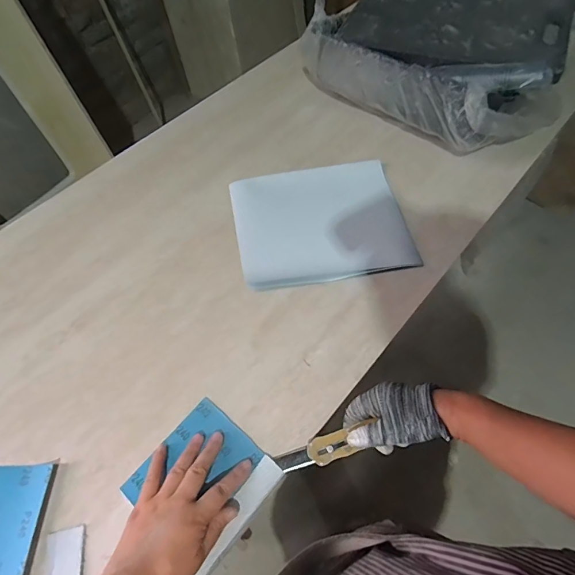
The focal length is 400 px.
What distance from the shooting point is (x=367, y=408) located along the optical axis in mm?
475

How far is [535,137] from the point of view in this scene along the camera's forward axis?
0.73m

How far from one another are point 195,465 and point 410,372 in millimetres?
1072

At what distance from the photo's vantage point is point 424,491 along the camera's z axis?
3.855ft

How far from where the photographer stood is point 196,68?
1.92 m

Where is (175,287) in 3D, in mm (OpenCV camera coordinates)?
(-168, 0, 601)

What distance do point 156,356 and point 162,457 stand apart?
5.29 inches

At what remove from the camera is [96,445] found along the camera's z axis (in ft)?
1.63

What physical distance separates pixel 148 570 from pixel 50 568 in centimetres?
14.0

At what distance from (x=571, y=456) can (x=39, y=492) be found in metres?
0.56

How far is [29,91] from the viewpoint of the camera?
1320 millimetres

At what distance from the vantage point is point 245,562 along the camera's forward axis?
44.10 inches

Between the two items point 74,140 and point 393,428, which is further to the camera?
point 74,140

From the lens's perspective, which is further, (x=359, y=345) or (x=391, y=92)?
(x=391, y=92)

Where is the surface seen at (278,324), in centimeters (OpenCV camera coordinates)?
(-1.3, 5.3, 56.9)

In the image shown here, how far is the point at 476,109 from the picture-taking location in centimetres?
59.0

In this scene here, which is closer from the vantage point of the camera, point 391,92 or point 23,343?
point 23,343

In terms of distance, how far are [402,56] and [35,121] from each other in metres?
1.32

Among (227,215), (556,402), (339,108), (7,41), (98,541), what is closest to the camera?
(98,541)

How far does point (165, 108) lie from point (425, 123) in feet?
5.47

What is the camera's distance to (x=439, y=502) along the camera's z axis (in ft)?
3.80

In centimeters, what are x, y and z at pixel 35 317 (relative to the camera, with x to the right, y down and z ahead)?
(-36.6, 4.4, 58.2)

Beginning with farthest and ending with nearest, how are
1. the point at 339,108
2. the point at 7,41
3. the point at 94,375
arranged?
the point at 7,41
the point at 339,108
the point at 94,375
